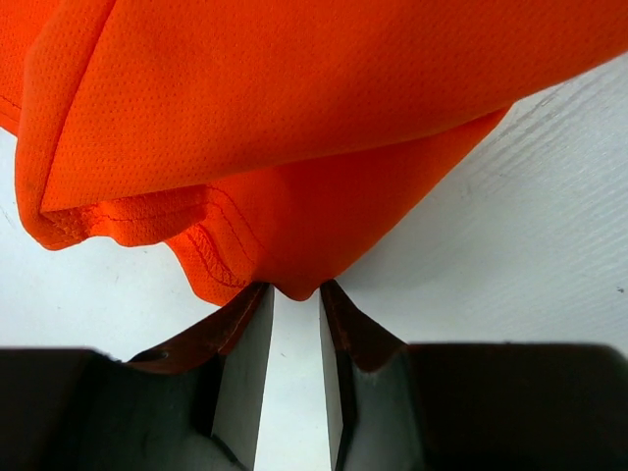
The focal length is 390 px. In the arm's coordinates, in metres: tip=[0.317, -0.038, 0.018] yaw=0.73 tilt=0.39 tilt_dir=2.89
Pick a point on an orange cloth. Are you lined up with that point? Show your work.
Orange cloth: at (260, 136)
Going straight down, the gripper lands at: (295, 285)
Gap right in the image ≈ 0.003 m
Gap up in the image ≈ 0.068 m
Image right, in the arm's axes = (cos(yaw), sin(yaw)) = (cos(0.73), sin(0.73)) = (0.745, 0.667)
Image up, in the arm's axes = (-sin(yaw), cos(yaw)) = (-0.667, 0.745)
Move = gap right · image right + gap up · image up = 0.003 · (0.745, 0.667) + 0.068 · (-0.667, 0.745) = (-0.043, 0.053) m
Goal = tip + move = (0.317, -0.038) + (-0.043, 0.053) = (0.274, 0.015) m
Length of the move = √((-0.043)² + 0.053²) = 0.068 m
Lined up (within 0.02 m)? 0.068 ≥ 0.02, so no
